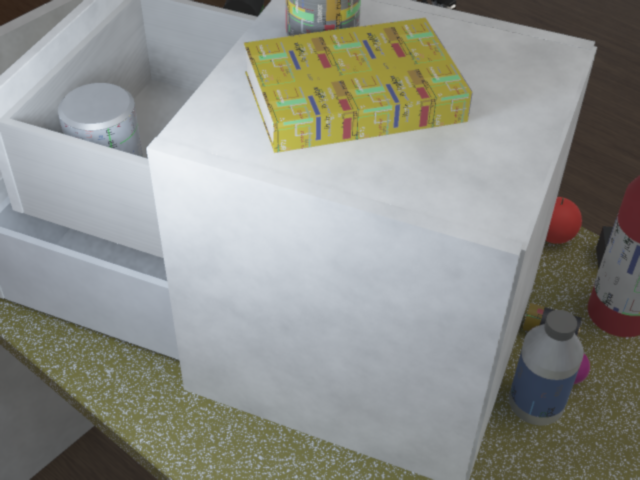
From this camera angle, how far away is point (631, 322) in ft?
3.507

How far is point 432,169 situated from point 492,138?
0.069 meters

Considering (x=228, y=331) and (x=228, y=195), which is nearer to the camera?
(x=228, y=195)

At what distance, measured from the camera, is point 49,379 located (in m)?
1.045

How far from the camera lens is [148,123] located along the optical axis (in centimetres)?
106.3

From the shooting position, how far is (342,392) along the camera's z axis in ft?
2.993

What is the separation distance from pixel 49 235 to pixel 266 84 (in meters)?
0.464

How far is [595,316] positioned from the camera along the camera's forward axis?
109.6 cm

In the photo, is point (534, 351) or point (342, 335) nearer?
point (342, 335)

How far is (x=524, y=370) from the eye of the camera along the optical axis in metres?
0.962

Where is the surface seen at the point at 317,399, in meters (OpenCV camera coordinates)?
(-0.003, 0.161, 0.938)

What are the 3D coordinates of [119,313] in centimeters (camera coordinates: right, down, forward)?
(-22.0, 8.1, 102.1)

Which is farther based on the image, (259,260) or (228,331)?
(228,331)

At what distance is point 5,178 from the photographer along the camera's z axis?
929 millimetres

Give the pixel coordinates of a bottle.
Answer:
(546,370)

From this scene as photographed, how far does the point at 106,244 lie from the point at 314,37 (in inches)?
17.75

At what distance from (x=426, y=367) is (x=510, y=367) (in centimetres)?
25.4

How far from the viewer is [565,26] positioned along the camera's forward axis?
9.827 feet
